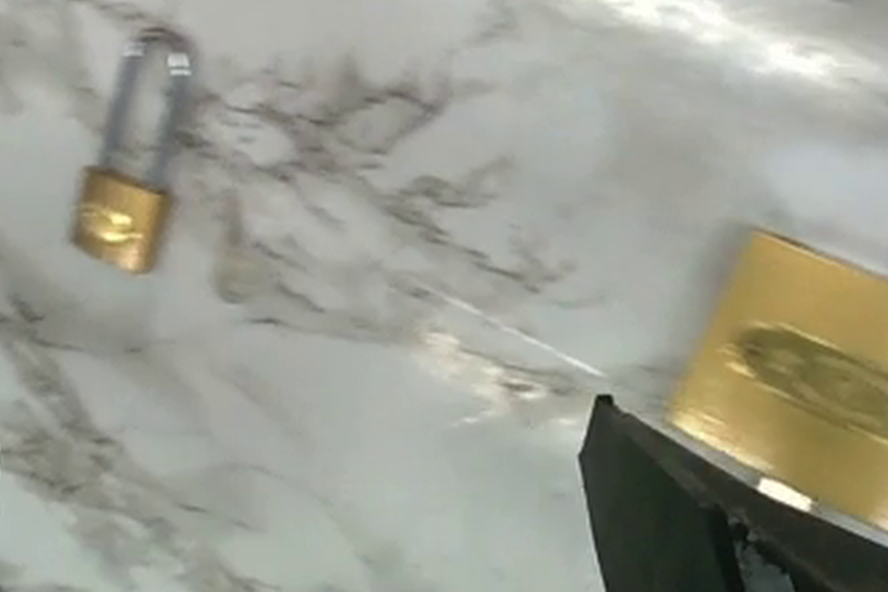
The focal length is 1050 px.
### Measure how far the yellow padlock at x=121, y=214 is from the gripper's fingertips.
19cm

